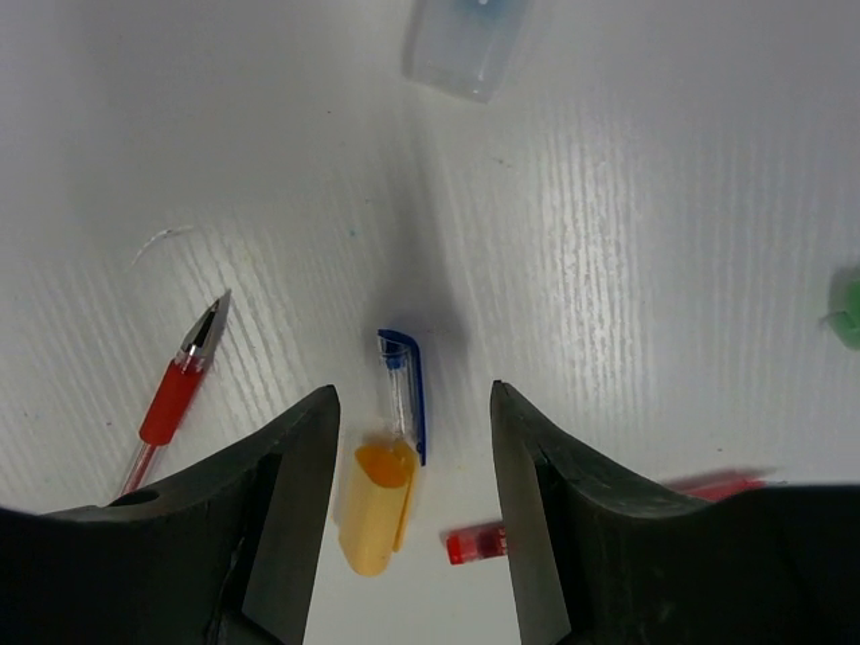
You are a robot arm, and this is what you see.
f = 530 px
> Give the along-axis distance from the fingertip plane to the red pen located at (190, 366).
Along where the gripper points, the separation between its tips and the red pen located at (190, 366) is 0.015 metres.
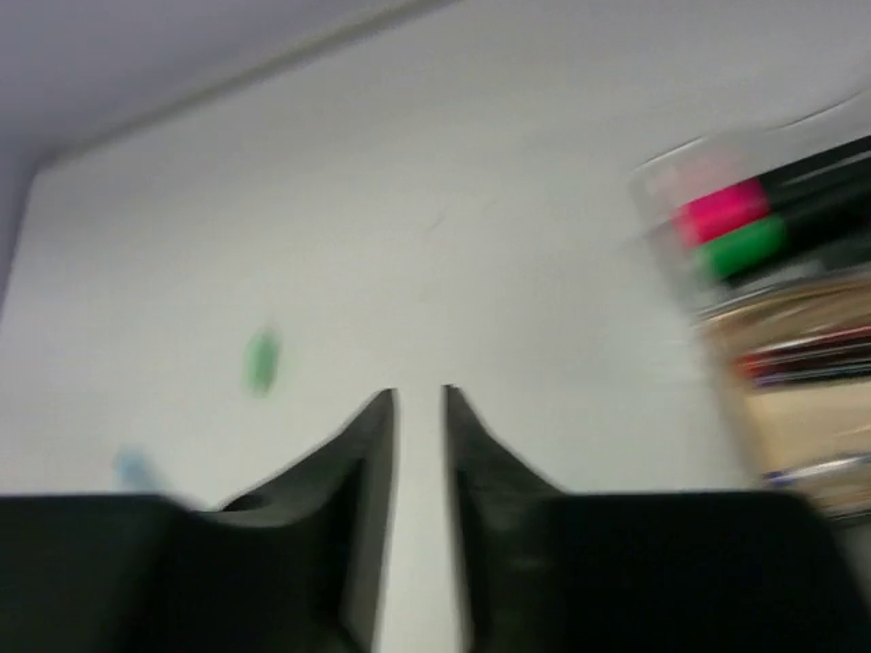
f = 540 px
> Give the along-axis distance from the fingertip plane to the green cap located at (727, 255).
Along where the gripper points, the separation between its tips and the green cap located at (727, 255) is 0.118 metres.
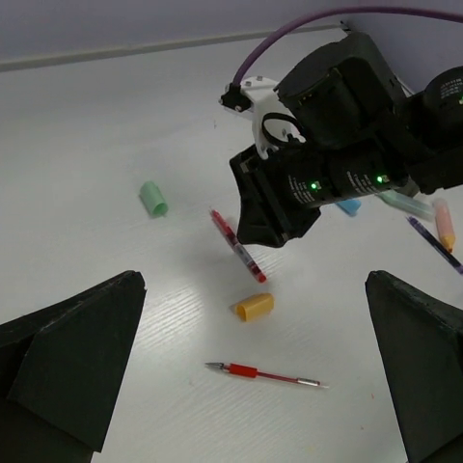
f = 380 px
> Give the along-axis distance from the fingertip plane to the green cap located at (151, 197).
Along where the gripper points, the separation between its tips and the green cap located at (151, 197) is 0.244 metres.
